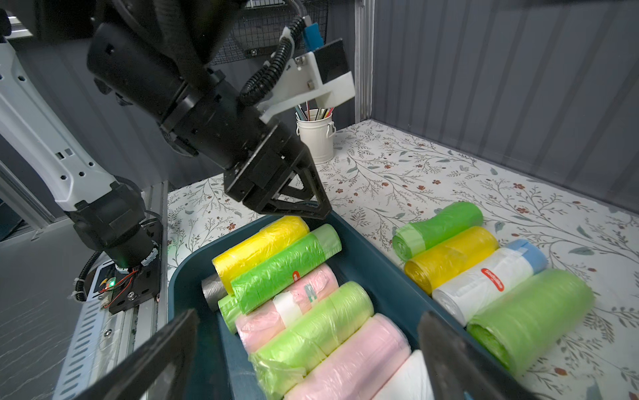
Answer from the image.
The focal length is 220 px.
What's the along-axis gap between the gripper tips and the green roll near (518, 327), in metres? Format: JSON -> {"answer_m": 0.085}
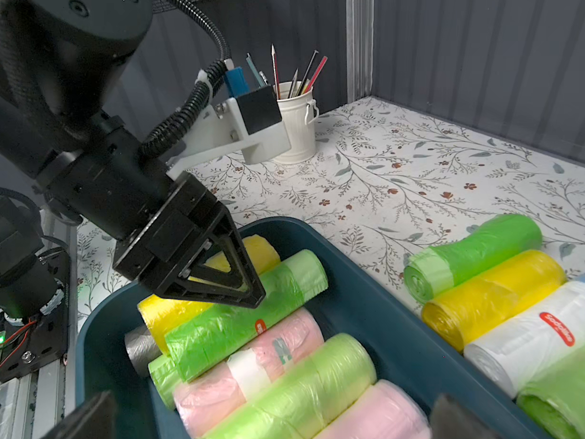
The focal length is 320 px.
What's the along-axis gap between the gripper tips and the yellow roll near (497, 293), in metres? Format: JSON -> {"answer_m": 0.171}
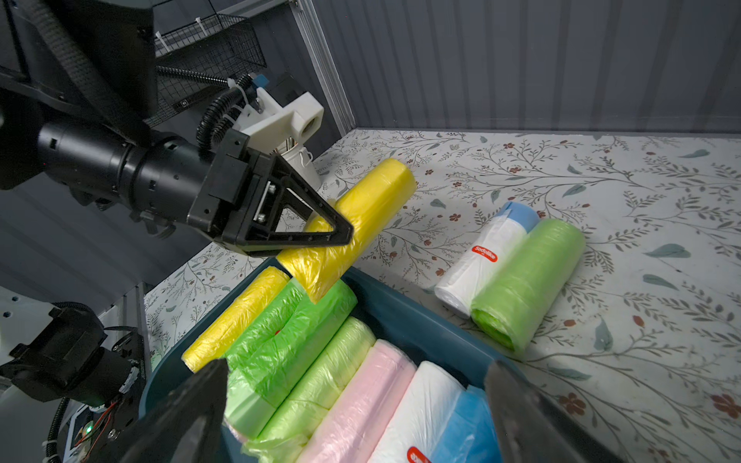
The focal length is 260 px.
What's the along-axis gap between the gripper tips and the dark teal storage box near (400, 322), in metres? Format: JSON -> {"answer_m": 0.143}
